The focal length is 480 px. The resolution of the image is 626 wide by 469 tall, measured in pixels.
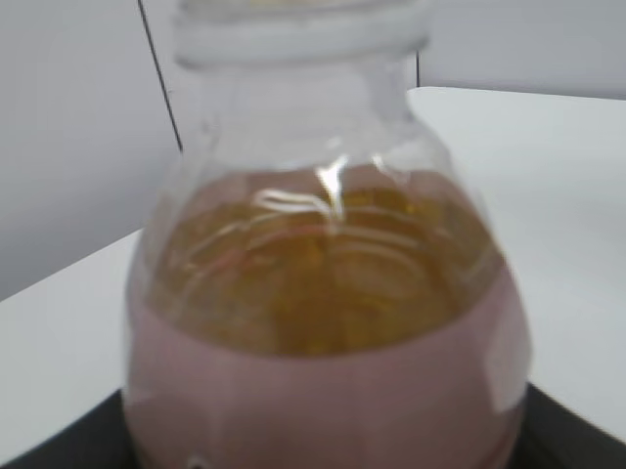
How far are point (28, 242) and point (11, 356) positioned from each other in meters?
0.203

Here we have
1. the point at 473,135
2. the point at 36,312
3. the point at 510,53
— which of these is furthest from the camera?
the point at 510,53

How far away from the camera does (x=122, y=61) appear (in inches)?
20.69

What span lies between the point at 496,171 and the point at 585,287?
0.178 meters

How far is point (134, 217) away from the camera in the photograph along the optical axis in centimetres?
57.8

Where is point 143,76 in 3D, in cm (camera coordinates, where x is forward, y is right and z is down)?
(54.5, -19.1, -16.0)

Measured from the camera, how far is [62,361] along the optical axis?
31.5 centimetres

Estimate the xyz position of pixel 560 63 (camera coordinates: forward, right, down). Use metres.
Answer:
(0.613, 0.313, -0.196)

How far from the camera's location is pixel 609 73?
57.9 centimetres

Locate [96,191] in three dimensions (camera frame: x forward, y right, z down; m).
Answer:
(0.538, -0.241, -0.029)

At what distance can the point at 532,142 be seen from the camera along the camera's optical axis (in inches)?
19.71

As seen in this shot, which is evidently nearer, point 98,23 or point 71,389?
point 71,389

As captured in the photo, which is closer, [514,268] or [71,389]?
[71,389]

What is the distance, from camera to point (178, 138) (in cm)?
59.6

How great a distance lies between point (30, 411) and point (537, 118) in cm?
54.9

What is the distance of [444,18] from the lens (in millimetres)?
696

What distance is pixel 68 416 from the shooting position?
273 mm

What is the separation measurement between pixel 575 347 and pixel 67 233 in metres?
0.488

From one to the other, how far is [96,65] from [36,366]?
0.324 metres

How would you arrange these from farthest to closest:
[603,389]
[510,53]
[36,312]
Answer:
1. [510,53]
2. [36,312]
3. [603,389]

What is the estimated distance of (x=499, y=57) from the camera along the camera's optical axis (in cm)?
66.6

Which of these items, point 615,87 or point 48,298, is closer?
point 48,298

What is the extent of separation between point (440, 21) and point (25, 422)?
68.2cm
